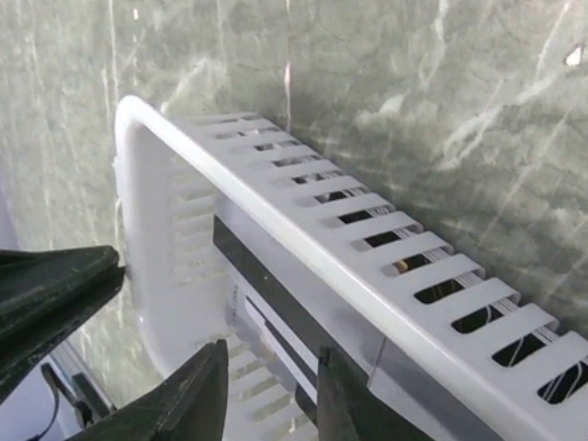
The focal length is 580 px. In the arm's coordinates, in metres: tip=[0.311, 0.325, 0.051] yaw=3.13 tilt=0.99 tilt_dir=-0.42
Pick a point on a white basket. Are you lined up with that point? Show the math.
White basket: pixel (158, 186)
Where the gripper would land, going straight down: (337, 327)
Gap right in the image ~ -0.069 m
Gap up in the image ~ 0.023 m
Image right, in the arm's axes = (cos(yaw), sin(yaw)) = (cos(3.13), sin(3.13)) = (-1.000, 0.012)
Image up, in the arm's axes = (-sin(yaw), cos(yaw)) = (-0.012, -1.000)
Move = gap right * image right + gap up * image up = -0.069 * (-1.000, 0.012) + 0.023 * (-0.012, -1.000) = (0.069, -0.024) m
Target = tip + move = (0.311, 0.325) + (0.069, -0.024) = (0.380, 0.301) m
Distance to move = sqrt(0.069**2 + (-0.024)**2) = 0.073 m
Lined up (within 0.02 m)? 0.073 >= 0.02, so no
